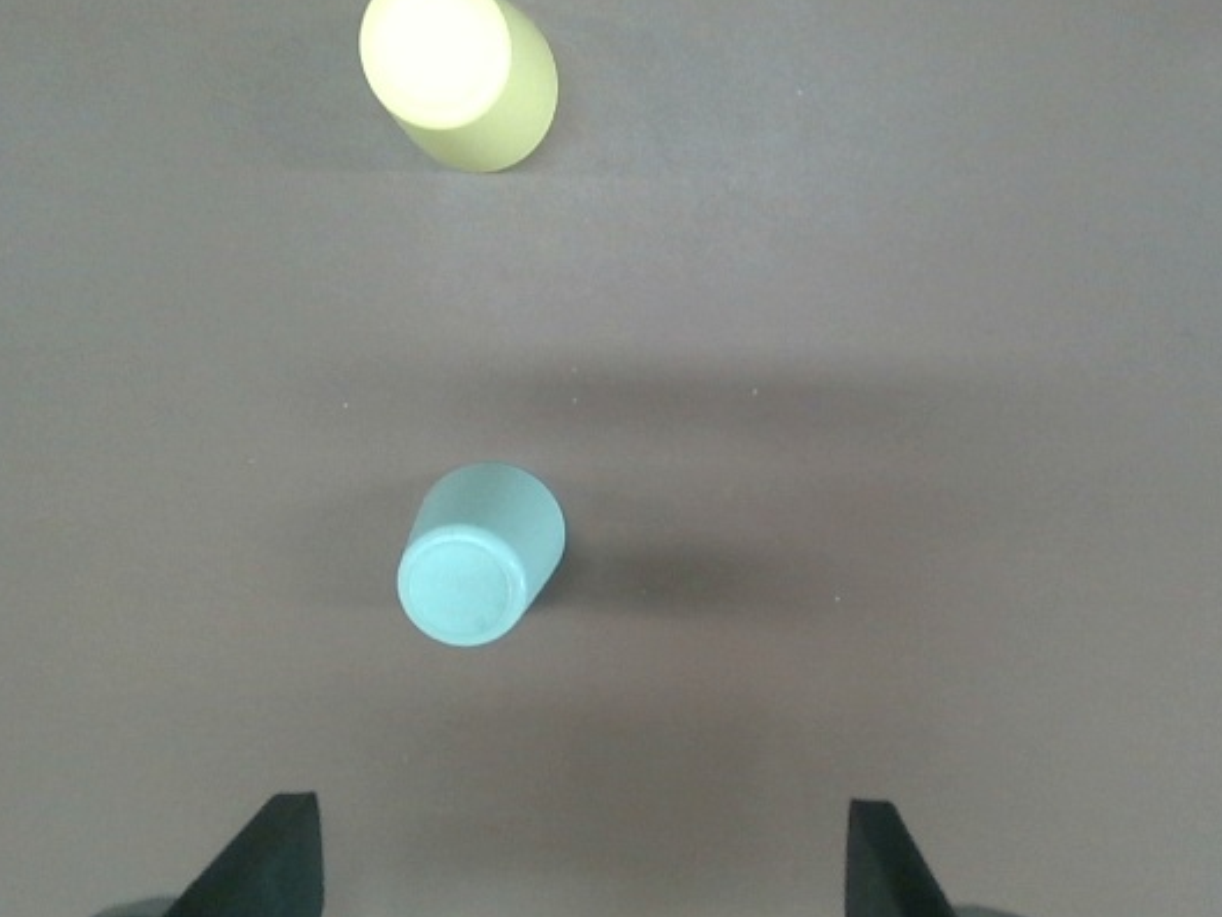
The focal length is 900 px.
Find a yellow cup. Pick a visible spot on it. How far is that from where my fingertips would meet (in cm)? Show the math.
Where the fingertips would meet: at (592, 820), depth ≈ 16.4 cm
Yellow cup: at (457, 63), depth ≈ 33.3 cm
Ahead = object depth − fingertip depth = 33.3 − 16.4 = 16.9 cm
Right of the fingertips ≈ -6.2 cm
Down from the fingertips ≈ -22.1 cm
Straight-line distance = √(ahead² + right² + down²) = √(16.9² + (-6.2)² + (-22.1)²) = 28.5 cm
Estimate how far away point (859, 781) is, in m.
0.502
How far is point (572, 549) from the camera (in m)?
0.469
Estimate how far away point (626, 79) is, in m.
0.408
